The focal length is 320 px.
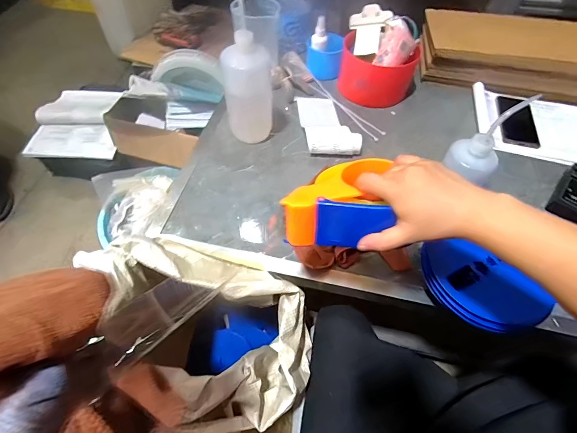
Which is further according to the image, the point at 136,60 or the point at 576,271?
the point at 136,60

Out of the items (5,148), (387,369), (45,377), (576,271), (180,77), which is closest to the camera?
(45,377)

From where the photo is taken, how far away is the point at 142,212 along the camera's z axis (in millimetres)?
957

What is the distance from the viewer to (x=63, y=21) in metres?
1.823

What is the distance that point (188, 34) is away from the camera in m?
1.392

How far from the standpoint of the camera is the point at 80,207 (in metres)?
1.147

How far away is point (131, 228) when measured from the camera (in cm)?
89.4

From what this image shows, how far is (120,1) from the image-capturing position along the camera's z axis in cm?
135.5

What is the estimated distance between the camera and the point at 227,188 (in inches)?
23.97

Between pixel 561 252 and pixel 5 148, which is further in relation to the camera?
pixel 5 148

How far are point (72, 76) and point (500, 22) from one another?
2.142m

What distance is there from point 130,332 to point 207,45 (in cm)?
142.3

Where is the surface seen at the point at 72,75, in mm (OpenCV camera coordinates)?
(-1276, -831, 1903)

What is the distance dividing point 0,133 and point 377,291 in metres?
1.462

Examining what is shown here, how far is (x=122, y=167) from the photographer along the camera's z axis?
1.082 meters

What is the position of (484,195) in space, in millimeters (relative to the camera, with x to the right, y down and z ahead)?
(190, -20, 312)

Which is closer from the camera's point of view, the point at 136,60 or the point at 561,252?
the point at 561,252

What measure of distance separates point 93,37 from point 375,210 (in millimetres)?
2268

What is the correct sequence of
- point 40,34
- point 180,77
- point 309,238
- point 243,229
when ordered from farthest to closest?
1. point 40,34
2. point 180,77
3. point 243,229
4. point 309,238

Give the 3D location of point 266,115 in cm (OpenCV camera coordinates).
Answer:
(-4.5, -20.5, 64.9)

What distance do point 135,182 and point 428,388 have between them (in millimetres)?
944

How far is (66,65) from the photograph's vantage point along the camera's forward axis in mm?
1874

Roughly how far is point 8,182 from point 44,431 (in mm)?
1358
